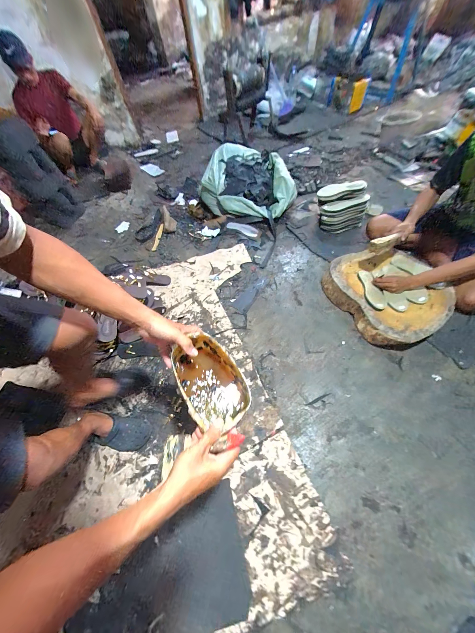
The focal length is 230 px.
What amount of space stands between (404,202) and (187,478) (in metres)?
1.754

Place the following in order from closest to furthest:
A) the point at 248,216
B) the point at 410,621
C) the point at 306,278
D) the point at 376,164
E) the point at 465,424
the point at 410,621 → the point at 465,424 → the point at 306,278 → the point at 248,216 → the point at 376,164

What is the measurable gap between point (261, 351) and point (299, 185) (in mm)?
1387

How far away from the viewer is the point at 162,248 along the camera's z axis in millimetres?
1427

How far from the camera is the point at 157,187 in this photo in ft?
6.073

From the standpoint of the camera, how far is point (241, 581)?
0.613m

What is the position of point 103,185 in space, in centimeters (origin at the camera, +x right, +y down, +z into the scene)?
(-118.4, -116.1, 199.7)

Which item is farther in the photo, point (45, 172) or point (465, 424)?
point (45, 172)

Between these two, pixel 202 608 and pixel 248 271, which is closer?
pixel 202 608

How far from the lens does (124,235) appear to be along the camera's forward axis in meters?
1.533

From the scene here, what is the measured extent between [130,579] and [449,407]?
3.795ft

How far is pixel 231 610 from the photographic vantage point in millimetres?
583

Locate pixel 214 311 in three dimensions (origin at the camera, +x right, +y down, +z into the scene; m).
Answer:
(-0.116, -0.025, 1.124)

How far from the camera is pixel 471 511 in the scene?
0.668 meters

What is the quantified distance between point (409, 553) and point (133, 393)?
1017 mm

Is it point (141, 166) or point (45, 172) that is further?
point (141, 166)

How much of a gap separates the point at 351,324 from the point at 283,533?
802 millimetres

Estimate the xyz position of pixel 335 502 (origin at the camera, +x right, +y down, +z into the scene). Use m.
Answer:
(0.307, 0.584, 0.705)

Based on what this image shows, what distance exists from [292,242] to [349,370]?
2.702 feet

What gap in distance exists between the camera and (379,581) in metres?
0.608

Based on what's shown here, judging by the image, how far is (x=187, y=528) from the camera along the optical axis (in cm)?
68.6

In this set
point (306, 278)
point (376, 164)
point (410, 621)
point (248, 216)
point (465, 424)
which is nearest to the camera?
point (410, 621)

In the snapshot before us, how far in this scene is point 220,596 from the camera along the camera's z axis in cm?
60.0
